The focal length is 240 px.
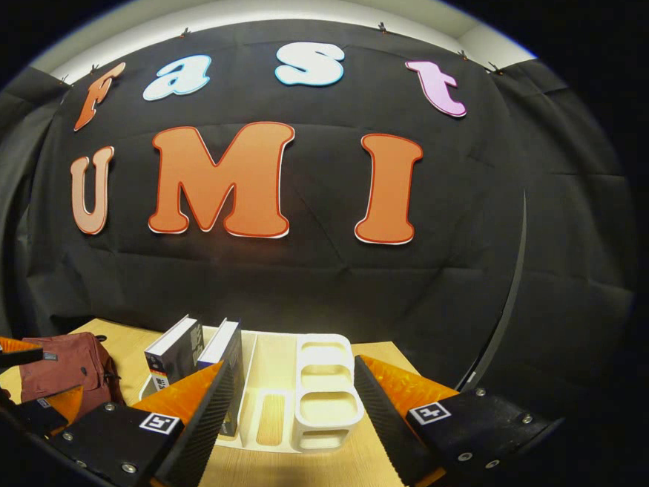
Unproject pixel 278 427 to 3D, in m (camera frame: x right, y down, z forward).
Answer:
(-0.064, 0.381, 0.309)

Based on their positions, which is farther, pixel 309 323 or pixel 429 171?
pixel 309 323

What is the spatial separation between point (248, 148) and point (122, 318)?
2.380 ft

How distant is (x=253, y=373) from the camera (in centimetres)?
41.1

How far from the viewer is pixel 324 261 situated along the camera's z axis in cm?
53.9

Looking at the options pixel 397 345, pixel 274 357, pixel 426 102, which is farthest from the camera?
pixel 397 345

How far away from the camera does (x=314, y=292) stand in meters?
0.562

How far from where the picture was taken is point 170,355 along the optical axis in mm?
234

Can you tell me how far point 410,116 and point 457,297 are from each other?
1.834ft

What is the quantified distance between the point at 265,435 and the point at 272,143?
2.141 ft

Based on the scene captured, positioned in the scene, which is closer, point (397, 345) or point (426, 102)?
point (426, 102)

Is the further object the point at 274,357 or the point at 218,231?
the point at 218,231

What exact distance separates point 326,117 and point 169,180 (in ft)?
1.285

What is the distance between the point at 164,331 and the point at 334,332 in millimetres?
525

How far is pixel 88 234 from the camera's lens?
459 millimetres

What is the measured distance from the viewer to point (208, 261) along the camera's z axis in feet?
1.674

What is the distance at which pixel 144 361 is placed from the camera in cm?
42.4

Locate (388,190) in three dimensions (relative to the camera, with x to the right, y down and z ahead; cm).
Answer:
(14.3, -13.1, 50.2)

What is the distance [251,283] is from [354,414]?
40.0 centimetres

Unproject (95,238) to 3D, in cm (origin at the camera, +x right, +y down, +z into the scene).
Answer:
(-66.7, -3.3, 46.1)

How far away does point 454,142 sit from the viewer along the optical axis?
49.7 cm

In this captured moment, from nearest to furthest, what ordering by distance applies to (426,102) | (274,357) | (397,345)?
(274,357) → (426,102) → (397,345)

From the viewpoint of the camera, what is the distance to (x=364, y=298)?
1.920ft
